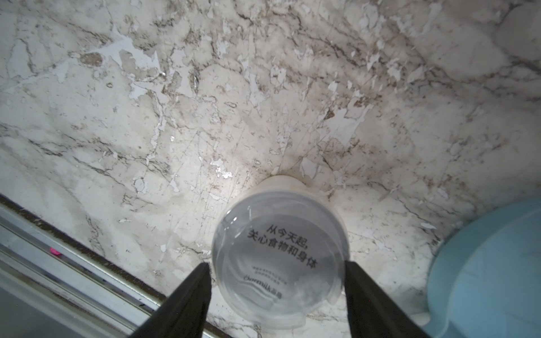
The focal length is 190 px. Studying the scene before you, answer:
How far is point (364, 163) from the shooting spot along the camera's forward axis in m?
0.140

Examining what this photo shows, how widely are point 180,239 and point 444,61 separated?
0.234 m

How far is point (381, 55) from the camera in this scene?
12.3 cm

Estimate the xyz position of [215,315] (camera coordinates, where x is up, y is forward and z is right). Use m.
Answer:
(-0.137, 0.188, -0.056)

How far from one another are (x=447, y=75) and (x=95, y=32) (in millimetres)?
243

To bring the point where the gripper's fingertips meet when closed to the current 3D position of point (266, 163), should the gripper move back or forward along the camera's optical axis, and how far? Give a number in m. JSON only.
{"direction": "forward", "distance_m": 0.052}

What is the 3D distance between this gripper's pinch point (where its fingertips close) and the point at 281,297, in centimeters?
1.0

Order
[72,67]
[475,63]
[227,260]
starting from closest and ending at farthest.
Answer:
[227,260], [475,63], [72,67]

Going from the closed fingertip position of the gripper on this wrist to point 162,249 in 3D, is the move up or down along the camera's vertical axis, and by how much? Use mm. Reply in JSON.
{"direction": "down", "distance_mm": 21}

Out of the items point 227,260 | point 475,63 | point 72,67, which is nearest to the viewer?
point 227,260

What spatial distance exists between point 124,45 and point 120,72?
18 millimetres

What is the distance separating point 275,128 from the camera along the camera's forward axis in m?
0.140

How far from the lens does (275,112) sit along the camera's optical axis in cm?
13.8

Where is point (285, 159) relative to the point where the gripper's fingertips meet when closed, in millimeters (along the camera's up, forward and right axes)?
(57, 50, 9)

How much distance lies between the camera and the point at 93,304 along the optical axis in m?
0.198

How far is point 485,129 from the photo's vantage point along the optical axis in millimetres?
128

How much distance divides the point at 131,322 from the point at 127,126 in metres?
0.192

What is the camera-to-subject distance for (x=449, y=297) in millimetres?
129

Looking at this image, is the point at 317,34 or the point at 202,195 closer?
the point at 317,34

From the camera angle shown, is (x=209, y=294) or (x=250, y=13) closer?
(x=209, y=294)

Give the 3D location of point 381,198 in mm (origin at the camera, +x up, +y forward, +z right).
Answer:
(-22, 145, 84)

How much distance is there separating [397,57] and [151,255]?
24.8 cm

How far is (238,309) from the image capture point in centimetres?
9.1

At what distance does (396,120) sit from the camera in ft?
0.432

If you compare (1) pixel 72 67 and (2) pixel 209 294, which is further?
(1) pixel 72 67

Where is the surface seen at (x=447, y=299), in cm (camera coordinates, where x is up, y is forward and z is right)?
(-8.5, 13.0, 12.1)

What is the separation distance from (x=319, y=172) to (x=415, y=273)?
115mm
